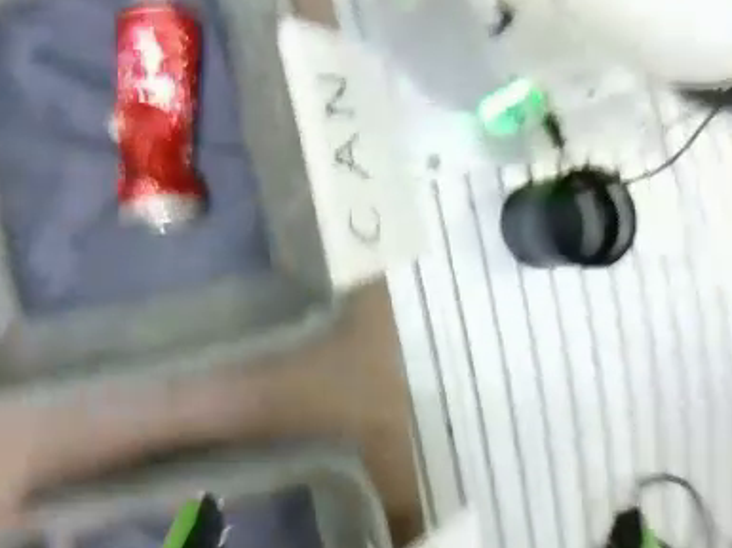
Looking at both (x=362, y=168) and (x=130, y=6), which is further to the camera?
(x=130, y=6)

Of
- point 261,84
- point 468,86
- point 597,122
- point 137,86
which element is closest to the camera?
point 137,86

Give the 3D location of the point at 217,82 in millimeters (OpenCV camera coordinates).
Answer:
(-92, -121, 416)

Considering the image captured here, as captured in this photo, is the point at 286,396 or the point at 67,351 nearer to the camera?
the point at 67,351

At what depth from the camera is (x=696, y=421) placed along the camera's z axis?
63.1cm

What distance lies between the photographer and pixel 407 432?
44.4 centimetres

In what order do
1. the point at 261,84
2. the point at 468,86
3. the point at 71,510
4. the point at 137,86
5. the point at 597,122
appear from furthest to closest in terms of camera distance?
the point at 597,122, the point at 468,86, the point at 261,84, the point at 137,86, the point at 71,510

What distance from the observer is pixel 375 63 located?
37.4cm

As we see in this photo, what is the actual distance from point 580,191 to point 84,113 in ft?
1.17

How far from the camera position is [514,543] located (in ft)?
1.96

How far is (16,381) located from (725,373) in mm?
634

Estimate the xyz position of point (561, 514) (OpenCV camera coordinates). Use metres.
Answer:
(0.187, 0.224, 0.607)

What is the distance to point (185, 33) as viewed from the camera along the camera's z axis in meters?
0.37

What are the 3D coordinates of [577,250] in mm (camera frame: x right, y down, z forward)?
(163, -21, 518)

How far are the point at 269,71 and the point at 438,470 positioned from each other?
0.37 meters

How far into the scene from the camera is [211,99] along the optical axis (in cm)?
41.6

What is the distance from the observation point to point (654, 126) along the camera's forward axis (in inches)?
24.81

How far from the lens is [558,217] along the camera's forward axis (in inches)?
20.33

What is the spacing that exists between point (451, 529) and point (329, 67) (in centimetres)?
26.8

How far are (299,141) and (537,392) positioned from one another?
0.38 meters

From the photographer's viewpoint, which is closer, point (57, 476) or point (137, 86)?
point (137, 86)

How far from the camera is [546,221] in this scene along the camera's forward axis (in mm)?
525

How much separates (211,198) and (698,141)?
490mm
